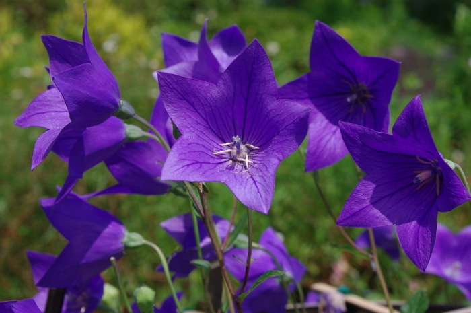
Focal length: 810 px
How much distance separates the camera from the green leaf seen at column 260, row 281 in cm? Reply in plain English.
It's about 33.7 cm away.
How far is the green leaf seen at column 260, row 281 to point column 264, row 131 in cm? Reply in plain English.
About 6.5 cm.
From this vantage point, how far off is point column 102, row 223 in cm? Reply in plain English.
Roughly 39.0 cm from the viewpoint.
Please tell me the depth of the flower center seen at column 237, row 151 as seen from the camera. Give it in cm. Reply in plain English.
35.2 cm from the camera.
